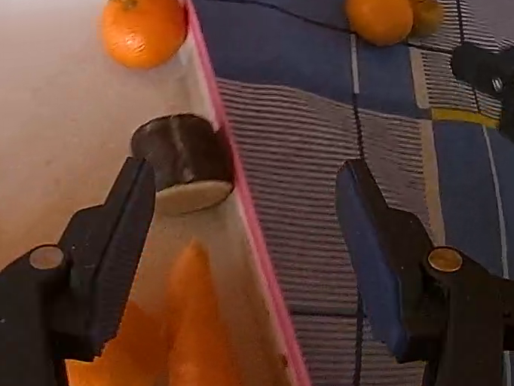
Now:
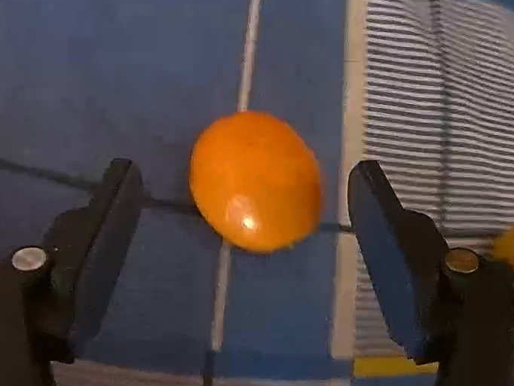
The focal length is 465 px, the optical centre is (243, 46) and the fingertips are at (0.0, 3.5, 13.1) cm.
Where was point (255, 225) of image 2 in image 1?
[381, 30]
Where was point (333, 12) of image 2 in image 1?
out of view
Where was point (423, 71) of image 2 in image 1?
out of view
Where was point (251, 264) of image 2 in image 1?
[368, 54]
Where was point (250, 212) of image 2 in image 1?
[379, 23]
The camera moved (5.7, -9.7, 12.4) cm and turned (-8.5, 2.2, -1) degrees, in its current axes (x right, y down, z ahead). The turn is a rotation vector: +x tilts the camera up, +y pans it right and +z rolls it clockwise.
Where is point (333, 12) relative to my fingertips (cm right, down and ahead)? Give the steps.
Match in image 1: out of view, so can't triangulate
Depth by eye ≈ 17.7 cm
Right of the camera = (x - centre x) × depth / focal length = (333 - 243) × 17.7 / 465 = 3.4 cm
Down from the camera = (y - centre y) × depth / focal length = (12 - 46) × 17.7 / 465 = -1.3 cm
From the fingertips = (right, down, depth) - fingertips = (3.4, -1.3, 17.7) - (0.0, 3.5, 13.1) = (3.4, -4.8, 4.6) cm
Between the fingers? no
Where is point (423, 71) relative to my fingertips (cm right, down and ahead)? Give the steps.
Match in image 1: out of view, so can't triangulate
Depth by eye ≈ 17.3 cm
Right of the camera ≈ 7.1 cm
Down from the camera ≈ 1.0 cm
From the fingertips = (right, down, depth) - fingertips = (7.1, 1.0, 17.3) - (0.0, 3.5, 13.1) = (7.1, -2.5, 4.2) cm
Between the fingers? no
